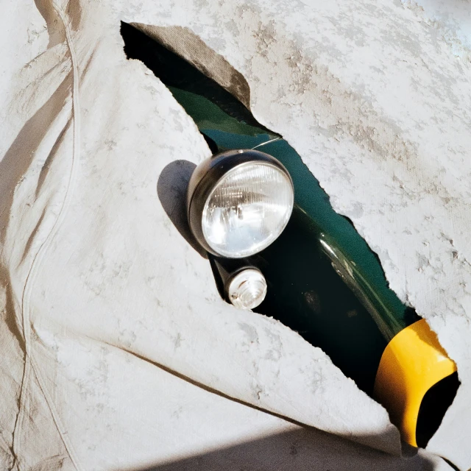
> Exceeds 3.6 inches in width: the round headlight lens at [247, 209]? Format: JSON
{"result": true}
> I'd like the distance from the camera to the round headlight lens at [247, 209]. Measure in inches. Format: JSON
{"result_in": 44.2}
